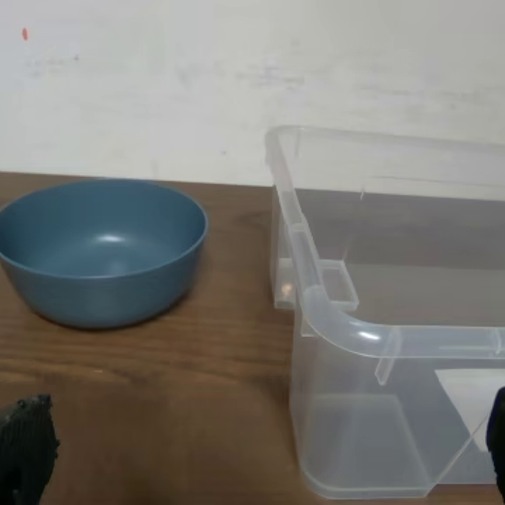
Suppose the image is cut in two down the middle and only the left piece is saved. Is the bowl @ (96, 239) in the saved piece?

yes

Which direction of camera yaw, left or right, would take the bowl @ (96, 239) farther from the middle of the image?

right

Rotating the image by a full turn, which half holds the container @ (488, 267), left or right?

right

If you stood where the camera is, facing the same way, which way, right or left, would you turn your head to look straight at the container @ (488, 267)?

right

